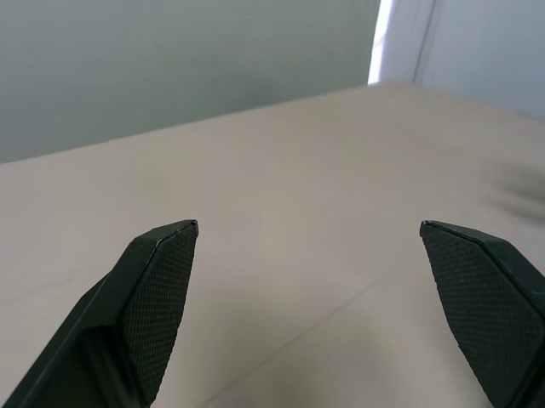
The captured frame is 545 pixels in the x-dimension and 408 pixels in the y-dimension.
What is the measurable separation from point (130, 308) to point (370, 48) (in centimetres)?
100.7

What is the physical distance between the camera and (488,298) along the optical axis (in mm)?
71

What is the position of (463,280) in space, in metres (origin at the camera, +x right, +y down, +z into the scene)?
(0.046, 0.018, 0.081)

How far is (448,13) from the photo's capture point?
0.829 metres

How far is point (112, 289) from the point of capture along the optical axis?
0.206ft

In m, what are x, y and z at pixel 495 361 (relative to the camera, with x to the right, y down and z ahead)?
(0.046, 0.033, 0.069)

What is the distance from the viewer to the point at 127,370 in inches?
2.43

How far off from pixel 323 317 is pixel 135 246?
205 mm

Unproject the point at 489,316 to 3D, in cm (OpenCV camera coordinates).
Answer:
(4.6, 2.4, 7.1)

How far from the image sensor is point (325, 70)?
34.31 inches

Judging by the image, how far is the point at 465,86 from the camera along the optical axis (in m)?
0.851

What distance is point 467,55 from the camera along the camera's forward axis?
830 millimetres

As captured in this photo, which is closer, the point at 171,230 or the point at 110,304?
the point at 110,304

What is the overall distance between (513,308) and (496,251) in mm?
13

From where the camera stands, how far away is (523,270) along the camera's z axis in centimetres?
6.7

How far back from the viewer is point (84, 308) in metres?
0.060

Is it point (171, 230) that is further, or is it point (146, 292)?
point (171, 230)

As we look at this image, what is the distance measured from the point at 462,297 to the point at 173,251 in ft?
0.235

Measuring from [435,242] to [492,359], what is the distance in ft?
0.110

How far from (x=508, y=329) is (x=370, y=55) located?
0.989 meters
